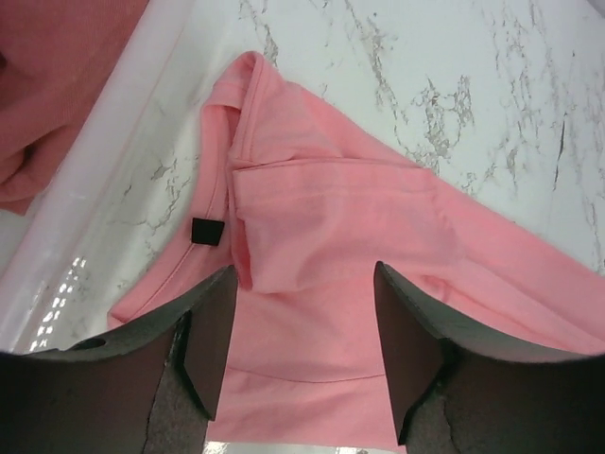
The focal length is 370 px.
The camera is separated from the point at <518, 203> by 37.1 centimetres.
The camera is separated from the point at <412, 435> by 9.8 centimetres.
The camera is separated from the point at <303, 288> by 25.6 centimetres.
The camera is separated from the point at <134, 158> by 22.1 centimetres.
